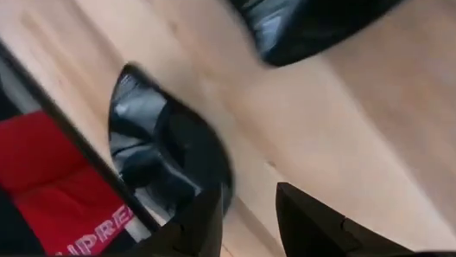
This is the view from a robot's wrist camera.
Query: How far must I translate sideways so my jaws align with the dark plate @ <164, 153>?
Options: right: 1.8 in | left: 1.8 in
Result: left: 1.8 in
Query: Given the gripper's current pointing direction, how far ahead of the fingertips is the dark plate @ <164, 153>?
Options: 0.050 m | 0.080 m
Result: 0.050 m
